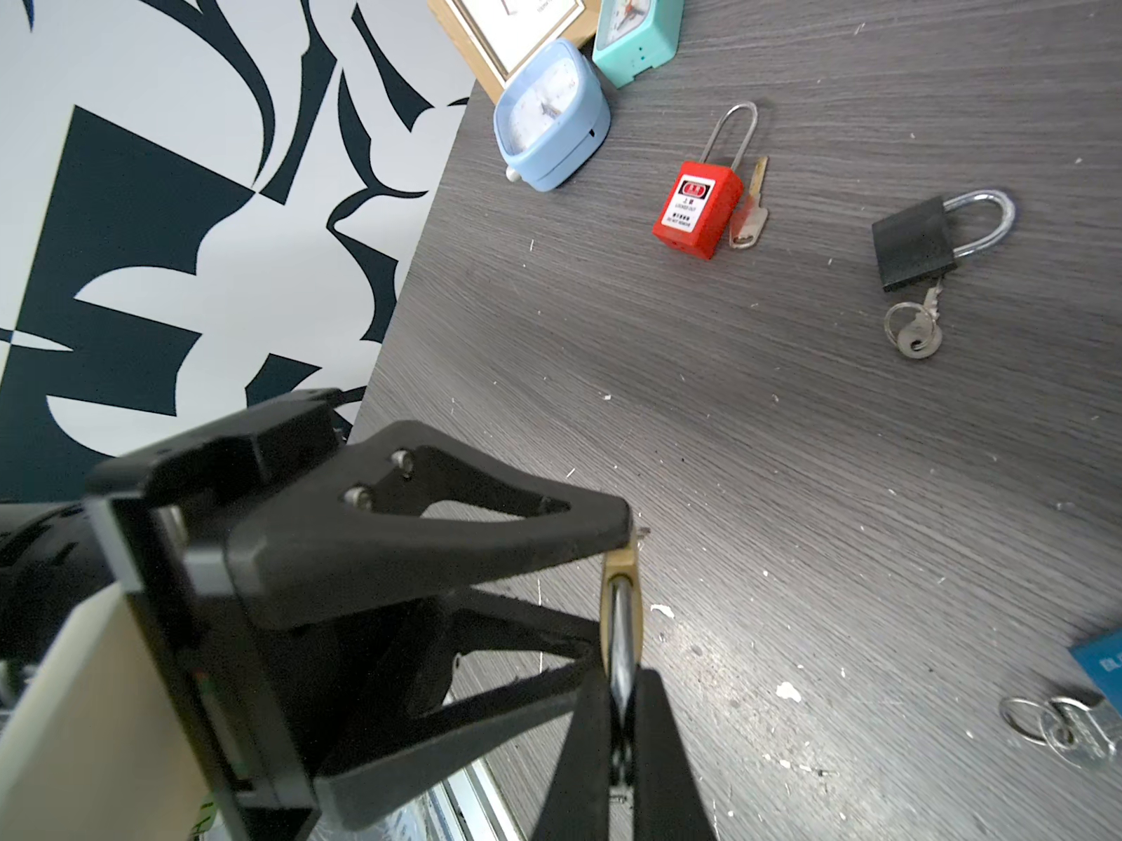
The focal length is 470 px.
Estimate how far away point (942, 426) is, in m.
0.198
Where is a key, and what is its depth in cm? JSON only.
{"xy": [752, 214], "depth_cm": 27.6}
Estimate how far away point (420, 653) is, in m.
0.138
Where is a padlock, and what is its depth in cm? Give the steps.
Location: (695, 214)
Opposite edges: (685, 161), (743, 189)
Apparent span = √((743 - 685)² + (189 - 161)²) = 64 px
Physical span ≈ 4.0 cm
Distance = focal length × physical span / apparent span = 470 × 4.0 / 64 = 29.4 cm
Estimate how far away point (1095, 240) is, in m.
0.178
